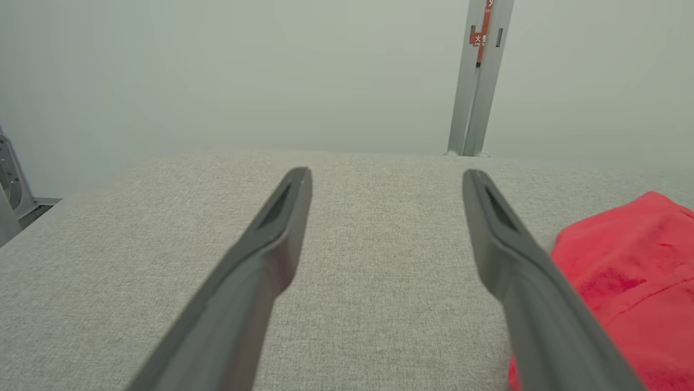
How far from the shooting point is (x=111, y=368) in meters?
0.24

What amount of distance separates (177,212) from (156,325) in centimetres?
13.5

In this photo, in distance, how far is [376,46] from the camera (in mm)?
690

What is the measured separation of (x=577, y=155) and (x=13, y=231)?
3.735 ft

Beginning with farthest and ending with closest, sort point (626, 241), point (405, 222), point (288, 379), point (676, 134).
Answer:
point (676, 134), point (405, 222), point (626, 241), point (288, 379)

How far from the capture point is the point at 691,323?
20.9cm

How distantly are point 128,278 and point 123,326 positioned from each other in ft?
0.16

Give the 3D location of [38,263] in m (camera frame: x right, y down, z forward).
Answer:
(-0.256, 0.056, 0.325)

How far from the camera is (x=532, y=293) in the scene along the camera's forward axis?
71 mm

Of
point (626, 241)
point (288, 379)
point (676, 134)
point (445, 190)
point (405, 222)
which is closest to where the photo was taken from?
point (288, 379)

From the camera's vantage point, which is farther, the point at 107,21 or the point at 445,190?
the point at 107,21

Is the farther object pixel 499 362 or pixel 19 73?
pixel 19 73

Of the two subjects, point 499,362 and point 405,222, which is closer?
point 499,362

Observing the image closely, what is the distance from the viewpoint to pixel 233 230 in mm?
344

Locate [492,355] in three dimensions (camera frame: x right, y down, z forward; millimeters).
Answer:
(93, 101, 240)

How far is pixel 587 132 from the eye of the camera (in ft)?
2.49

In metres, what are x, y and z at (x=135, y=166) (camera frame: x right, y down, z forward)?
(-0.260, -0.037, 0.474)

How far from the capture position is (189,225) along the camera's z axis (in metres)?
0.35

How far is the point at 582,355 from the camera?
0.06 metres

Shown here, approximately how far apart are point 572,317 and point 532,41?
0.75 m

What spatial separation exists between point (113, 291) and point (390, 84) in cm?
58.7

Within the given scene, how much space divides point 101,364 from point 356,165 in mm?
303

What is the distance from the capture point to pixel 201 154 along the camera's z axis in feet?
1.62
